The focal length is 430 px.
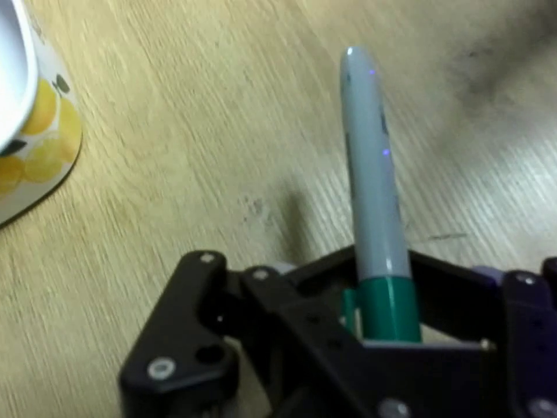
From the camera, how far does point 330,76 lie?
0.878ft

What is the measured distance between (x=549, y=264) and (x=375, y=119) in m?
0.073

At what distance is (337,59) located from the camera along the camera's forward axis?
27.1 cm

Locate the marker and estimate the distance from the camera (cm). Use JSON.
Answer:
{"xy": [374, 168], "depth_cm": 14.6}

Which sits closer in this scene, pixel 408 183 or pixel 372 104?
pixel 372 104

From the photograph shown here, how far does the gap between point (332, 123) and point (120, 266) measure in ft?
0.487

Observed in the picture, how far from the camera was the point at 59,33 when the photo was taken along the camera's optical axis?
0.907ft

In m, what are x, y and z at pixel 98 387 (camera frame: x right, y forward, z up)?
(-0.093, 0.220, -0.092)

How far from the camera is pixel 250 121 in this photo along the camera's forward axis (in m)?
0.260

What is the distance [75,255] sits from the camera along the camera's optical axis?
238 mm

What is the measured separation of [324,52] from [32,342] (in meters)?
0.238

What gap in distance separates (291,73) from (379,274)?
17.7 cm

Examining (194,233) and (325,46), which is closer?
(194,233)

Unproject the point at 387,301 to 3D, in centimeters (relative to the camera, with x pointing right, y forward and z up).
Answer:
(3.1, 12.2, -2.7)

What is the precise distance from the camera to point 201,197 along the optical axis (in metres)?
0.247

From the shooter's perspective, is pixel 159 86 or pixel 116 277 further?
pixel 159 86

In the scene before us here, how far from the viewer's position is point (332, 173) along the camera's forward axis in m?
0.251

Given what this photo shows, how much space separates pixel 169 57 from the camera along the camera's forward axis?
27.1 cm
